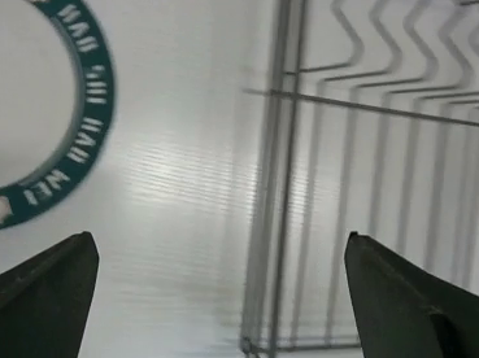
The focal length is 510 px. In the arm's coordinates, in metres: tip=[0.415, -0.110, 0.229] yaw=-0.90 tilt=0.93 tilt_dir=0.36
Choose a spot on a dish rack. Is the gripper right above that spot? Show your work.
Dish rack: pixel (416, 132)
Spot straight below the gripper: (111, 209)
Offset right in the image ~ 0.253 m
Offset up in the image ~ 0.058 m
Image right, in the arm's axes = (cos(yaw), sin(yaw)) = (cos(-0.90), sin(-0.90)) = (0.622, -0.783)
Image up, in the arm's axes = (-sin(yaw), cos(yaw)) = (0.783, 0.622)
Move = offset right * image right + offset up * image up = 0.253 * (0.622, -0.783) + 0.058 * (0.783, 0.622) = (0.203, -0.162) m
Goal = tip + move = (0.415, -0.110) + (0.203, -0.162) = (0.618, -0.272) m
Distance to move = sqrt(0.203**2 + (-0.162)**2) = 0.260 m
Lined up (within 0.02 m)? 0.260 >= 0.02, so no
